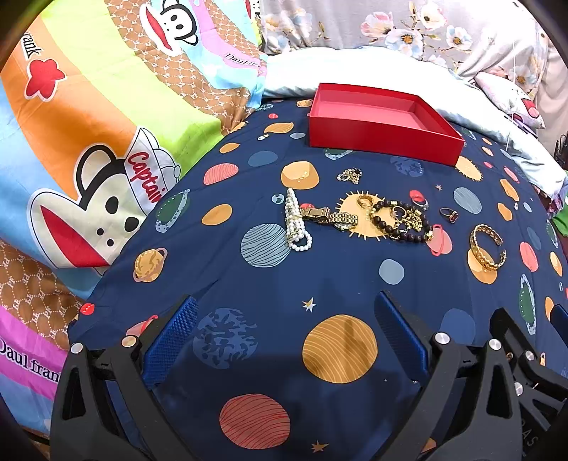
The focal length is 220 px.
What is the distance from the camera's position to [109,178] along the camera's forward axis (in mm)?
202

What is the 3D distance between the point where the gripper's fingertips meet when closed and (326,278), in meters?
0.056

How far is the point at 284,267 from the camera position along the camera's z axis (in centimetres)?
18.5

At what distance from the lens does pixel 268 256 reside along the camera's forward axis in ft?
0.630

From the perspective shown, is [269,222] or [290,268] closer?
[290,268]

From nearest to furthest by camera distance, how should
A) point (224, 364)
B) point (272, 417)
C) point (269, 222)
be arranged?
1. point (272, 417)
2. point (224, 364)
3. point (269, 222)

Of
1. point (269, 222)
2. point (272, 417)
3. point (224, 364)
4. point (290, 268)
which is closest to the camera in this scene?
point (272, 417)

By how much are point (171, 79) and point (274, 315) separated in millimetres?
426

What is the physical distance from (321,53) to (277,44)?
1.023 ft

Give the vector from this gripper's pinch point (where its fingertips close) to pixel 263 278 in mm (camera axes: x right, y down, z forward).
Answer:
(-17, 5, 48)

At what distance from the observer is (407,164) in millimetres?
260

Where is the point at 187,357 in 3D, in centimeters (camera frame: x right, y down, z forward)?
(-7.4, 9.8, 13.5)

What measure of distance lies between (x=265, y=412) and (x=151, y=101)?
0.390m

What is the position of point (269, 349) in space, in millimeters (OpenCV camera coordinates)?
(-11, 85, 140)

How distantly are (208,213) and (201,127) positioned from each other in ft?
0.579

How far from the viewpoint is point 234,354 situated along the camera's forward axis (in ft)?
0.453

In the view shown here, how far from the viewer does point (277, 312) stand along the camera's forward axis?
0.159 metres

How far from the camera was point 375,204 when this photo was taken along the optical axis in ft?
0.707

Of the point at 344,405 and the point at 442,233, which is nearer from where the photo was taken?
the point at 344,405

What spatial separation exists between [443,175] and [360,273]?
21.5 cm

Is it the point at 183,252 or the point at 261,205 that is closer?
the point at 183,252

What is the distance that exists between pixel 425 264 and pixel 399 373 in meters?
0.101

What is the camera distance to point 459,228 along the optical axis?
0.623 feet

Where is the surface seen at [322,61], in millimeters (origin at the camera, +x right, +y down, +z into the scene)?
(155, -687, 682)

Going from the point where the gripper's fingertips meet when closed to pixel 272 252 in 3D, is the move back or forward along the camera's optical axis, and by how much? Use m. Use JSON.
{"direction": "forward", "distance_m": 0.064}

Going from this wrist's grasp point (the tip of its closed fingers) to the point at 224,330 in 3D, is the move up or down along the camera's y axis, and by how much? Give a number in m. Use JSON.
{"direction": "down", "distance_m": 0.042}

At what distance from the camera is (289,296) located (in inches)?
6.60
